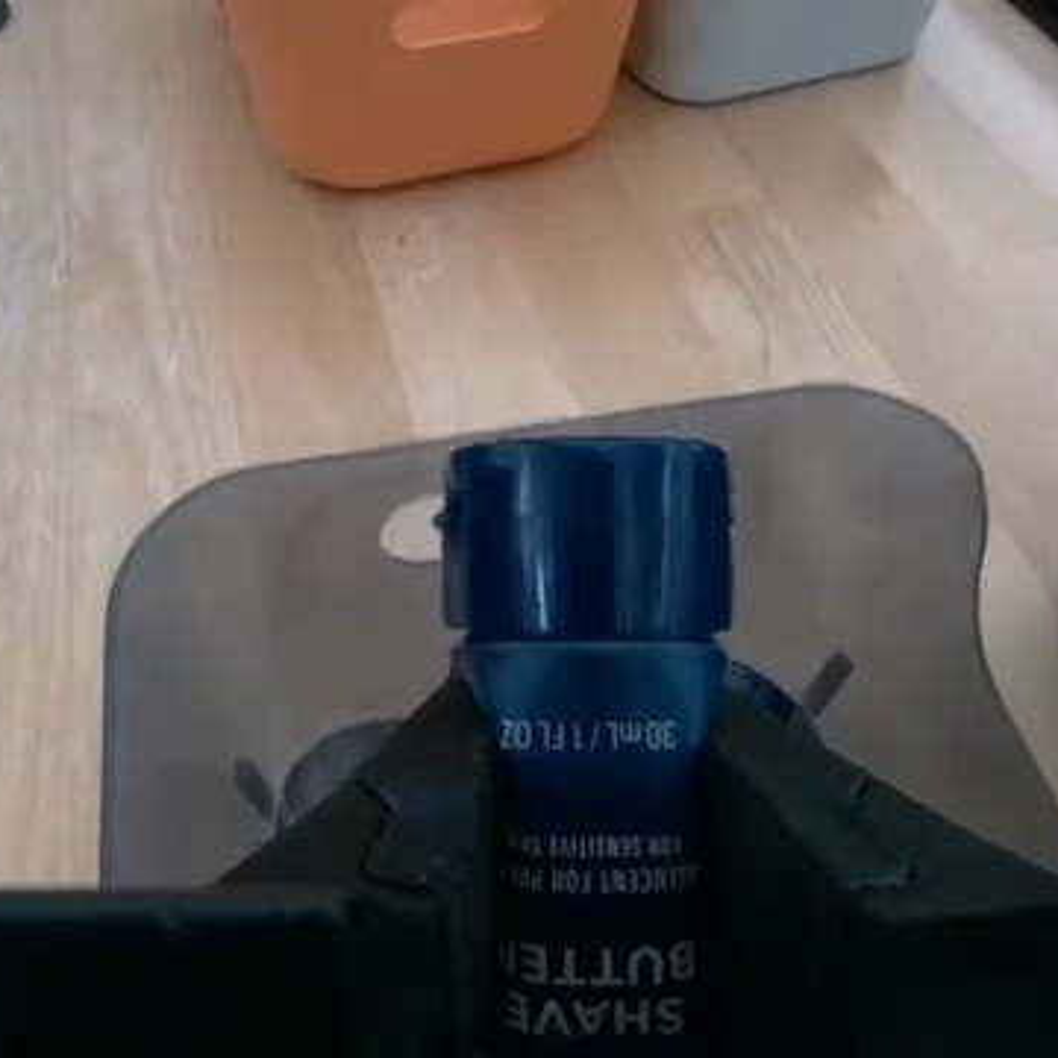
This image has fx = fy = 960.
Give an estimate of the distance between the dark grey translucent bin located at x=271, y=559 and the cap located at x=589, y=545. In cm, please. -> 10.5
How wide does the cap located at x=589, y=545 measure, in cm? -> 1.7
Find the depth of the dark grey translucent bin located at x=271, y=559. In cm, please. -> 17.7
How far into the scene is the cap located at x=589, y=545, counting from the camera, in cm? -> 8.3
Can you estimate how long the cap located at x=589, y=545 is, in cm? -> 2.7
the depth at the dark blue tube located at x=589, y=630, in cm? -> 8.3
